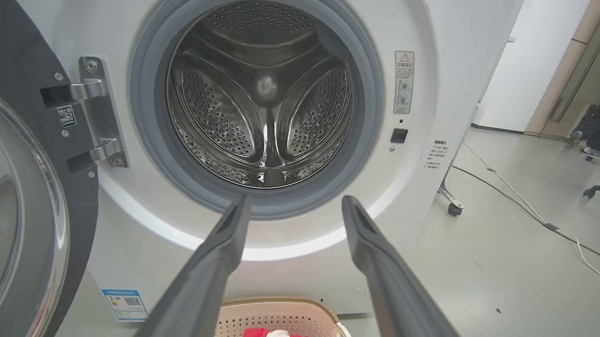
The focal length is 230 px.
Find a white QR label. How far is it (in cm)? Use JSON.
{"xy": [125, 303], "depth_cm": 44.6}
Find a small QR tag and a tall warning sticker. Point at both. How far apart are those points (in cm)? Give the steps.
Small QR tag: at (65, 111), depth ≈ 22.5 cm
Tall warning sticker: at (405, 56), depth ≈ 29.1 cm
Offset across the image ≈ 38.8 cm
Depth offset = 29.1 − 22.5 = 6.6 cm
Total distance = √(offset across the image² + depth offset²) = √(38.8² + 6.6²) = 39.4 cm
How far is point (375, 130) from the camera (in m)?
0.33
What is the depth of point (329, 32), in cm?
29.2
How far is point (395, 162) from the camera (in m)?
0.36
